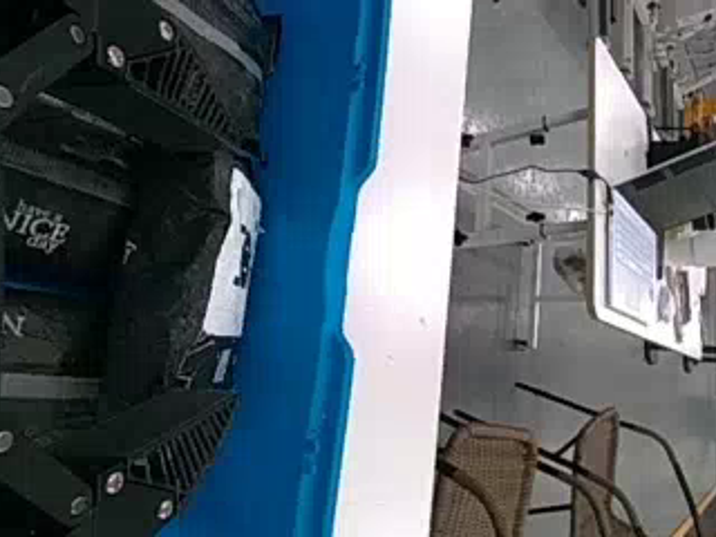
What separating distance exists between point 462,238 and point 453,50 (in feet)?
2.536

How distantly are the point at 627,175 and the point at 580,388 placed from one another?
194.0 cm

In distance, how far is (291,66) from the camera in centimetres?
26.9

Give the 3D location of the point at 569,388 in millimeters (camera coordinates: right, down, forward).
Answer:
(1150, 652, 2530)

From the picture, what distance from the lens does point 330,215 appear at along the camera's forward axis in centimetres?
23.1

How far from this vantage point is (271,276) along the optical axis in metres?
0.246

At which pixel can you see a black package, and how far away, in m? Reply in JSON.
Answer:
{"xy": [168, 253], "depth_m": 0.204}

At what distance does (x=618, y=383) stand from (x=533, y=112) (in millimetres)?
2058

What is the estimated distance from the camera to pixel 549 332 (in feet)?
7.745

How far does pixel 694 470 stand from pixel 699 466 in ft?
0.876

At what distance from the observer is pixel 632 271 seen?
0.984 metres

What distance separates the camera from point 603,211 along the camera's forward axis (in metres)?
0.880

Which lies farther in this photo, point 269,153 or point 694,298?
point 694,298

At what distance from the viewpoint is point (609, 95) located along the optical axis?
998mm

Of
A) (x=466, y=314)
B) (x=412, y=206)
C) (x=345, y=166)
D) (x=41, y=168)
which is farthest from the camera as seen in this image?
(x=466, y=314)

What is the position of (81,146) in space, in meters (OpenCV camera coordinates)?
(-0.107, -0.048, 0.200)

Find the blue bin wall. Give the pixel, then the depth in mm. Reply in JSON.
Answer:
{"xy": [314, 336], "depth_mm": 221}

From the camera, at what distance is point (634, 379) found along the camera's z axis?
3522mm

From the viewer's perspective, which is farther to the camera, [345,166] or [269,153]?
[269,153]
